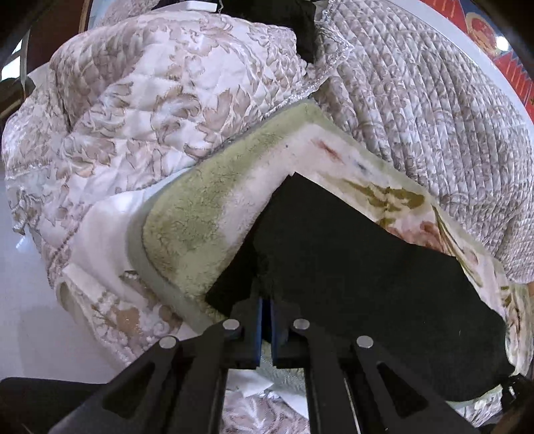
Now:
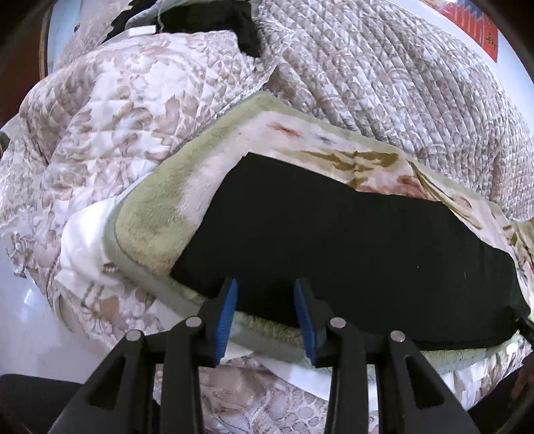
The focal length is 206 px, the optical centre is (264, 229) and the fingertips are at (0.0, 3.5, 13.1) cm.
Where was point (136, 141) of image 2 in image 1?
[177, 130]
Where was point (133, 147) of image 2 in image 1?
[172, 136]
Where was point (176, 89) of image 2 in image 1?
[232, 82]
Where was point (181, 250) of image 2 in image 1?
[218, 274]
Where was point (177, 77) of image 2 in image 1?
[235, 68]
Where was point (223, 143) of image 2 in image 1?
[268, 153]
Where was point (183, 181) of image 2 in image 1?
[225, 192]
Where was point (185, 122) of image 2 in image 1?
[233, 120]
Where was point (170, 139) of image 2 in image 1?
[214, 136]
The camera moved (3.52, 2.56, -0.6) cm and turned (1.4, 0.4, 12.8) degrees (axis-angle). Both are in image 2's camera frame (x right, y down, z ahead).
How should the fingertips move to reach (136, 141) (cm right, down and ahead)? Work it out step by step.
Match in image 1: (177, 130)
Lens distortion: too large to triangulate
Estimated depth ≈ 17.8 cm
Right of the camera ≈ -13.9 cm
Down from the camera ≈ -9.6 cm
Offset = (right, down, depth) - fingertips = (-13.9, -9.6, 17.8) - (0.0, 3.5, 13.1) = (-13.9, -13.1, 4.7) cm
Is that point where the fingertips would close? no
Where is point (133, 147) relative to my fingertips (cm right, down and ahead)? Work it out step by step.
Match in image 1: (172, 136)
Lens distortion: too large to triangulate
Estimated depth ≈ 18.0 cm
Right of the camera ≈ -14.4 cm
Down from the camera ≈ -9.0 cm
Offset = (right, down, depth) - fingertips = (-14.4, -9.0, 18.0) - (0.0, 3.5, 13.1) = (-14.4, -12.5, 4.9) cm
Is that point where the fingertips would close? no
